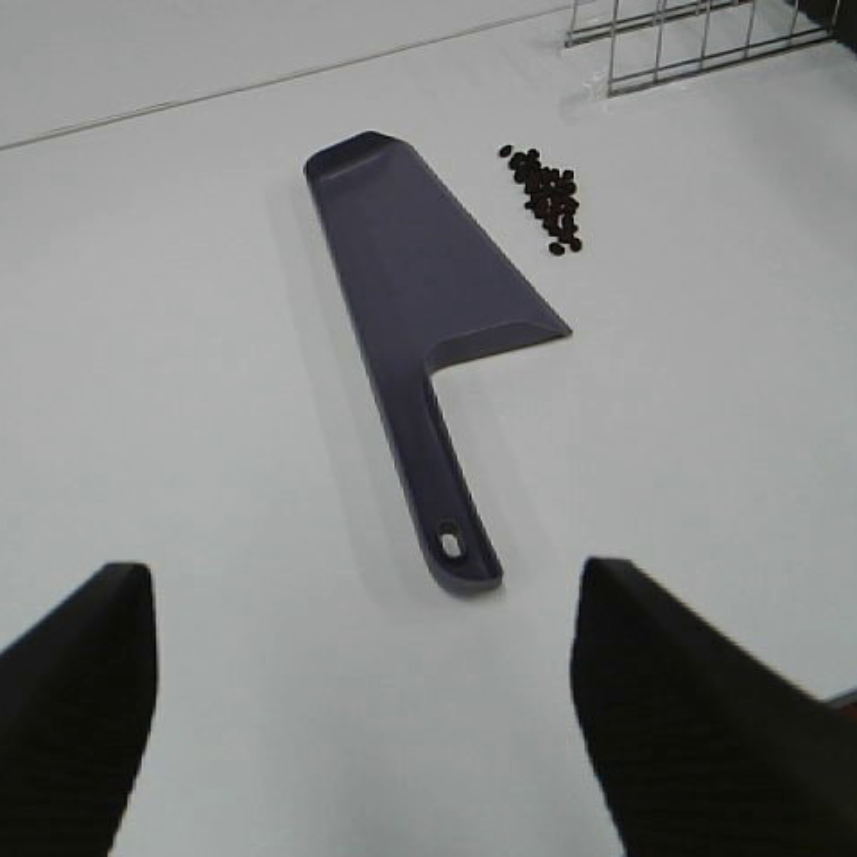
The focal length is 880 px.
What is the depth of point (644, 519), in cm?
42.0
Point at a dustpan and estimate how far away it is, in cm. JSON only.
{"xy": [424, 305], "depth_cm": 52.0}
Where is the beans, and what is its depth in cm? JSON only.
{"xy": [551, 192], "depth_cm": 58.8}
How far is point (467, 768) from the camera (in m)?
0.354
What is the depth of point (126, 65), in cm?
75.7
